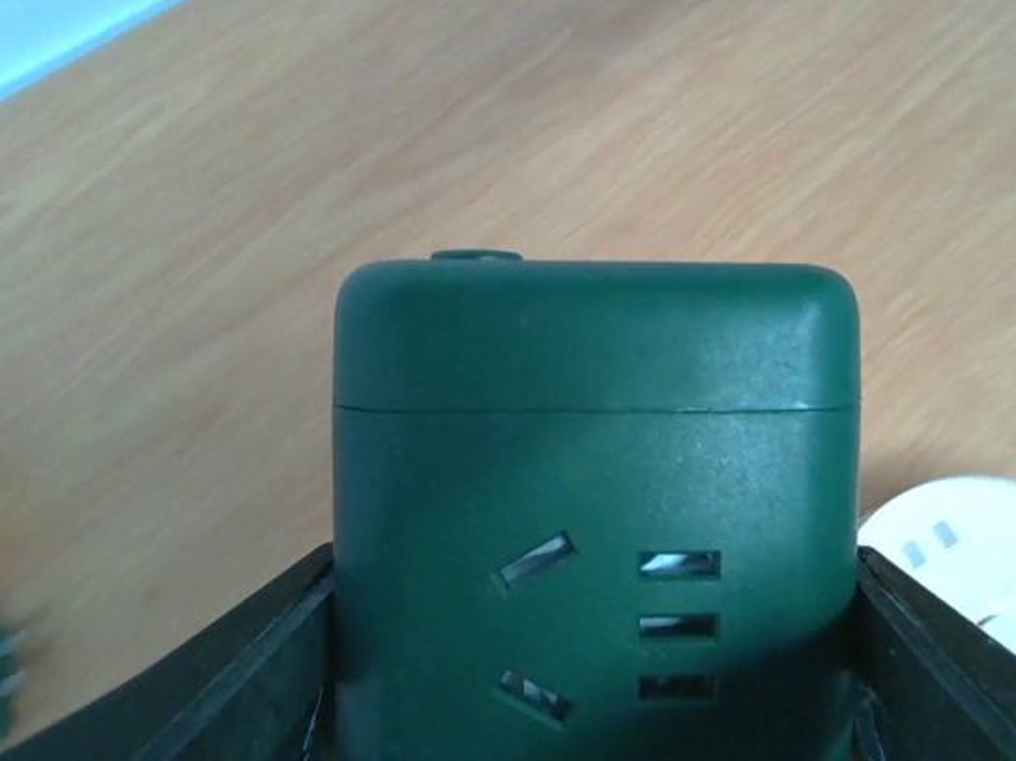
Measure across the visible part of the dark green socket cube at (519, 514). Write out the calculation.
Physical size ≈ 5.3 cm
Endpoints: (335, 514), (856, 514)
Size in the image = 856 − 335 = 521 px
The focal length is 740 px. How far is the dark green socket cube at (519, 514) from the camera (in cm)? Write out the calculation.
Depth = focal length × physical size ÷ size in the image = 740 × 5.3 ÷ 521 = 7.5 cm
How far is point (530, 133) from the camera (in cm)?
34.3
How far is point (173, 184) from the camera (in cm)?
34.2
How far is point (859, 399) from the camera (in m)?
0.077
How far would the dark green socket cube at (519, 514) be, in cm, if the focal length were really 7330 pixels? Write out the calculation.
Depth = focal length × physical size ÷ size in the image = 7330 × 5.3 ÷ 521 = 74.6 cm
